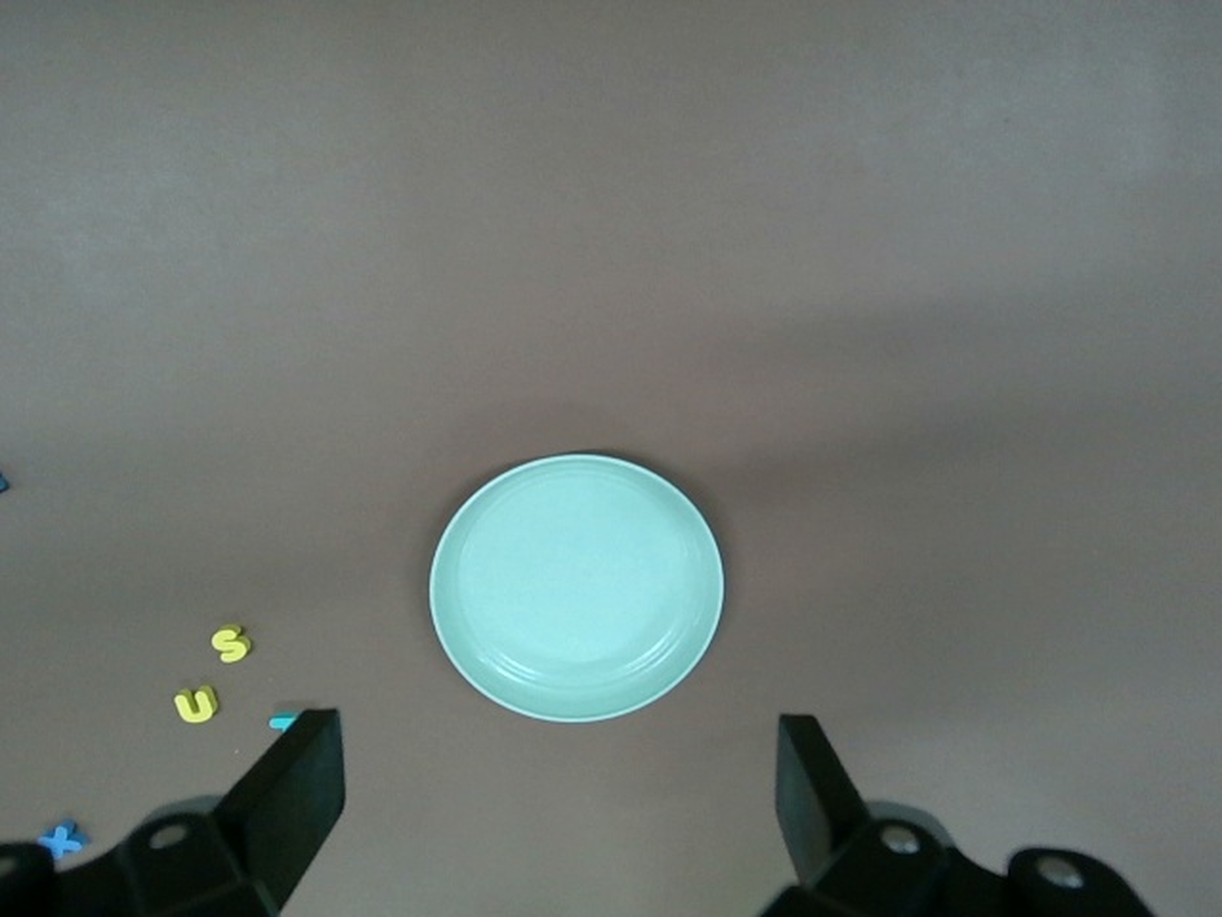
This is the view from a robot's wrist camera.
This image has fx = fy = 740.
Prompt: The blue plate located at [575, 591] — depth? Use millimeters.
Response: The depth is 522 mm.

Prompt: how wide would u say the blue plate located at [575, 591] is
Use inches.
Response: Somewhere near 7.8 in.

